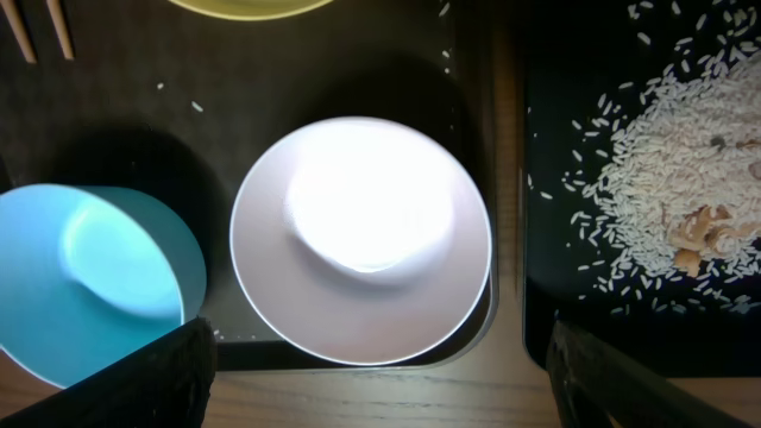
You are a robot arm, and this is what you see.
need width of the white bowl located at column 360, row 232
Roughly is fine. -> 12 centimeters
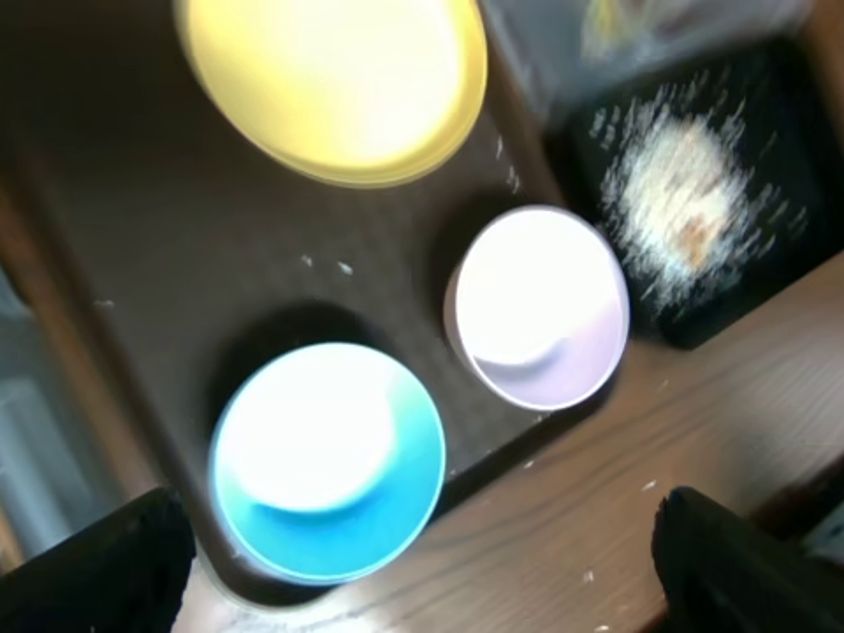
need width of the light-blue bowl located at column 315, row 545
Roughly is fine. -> 12 centimeters
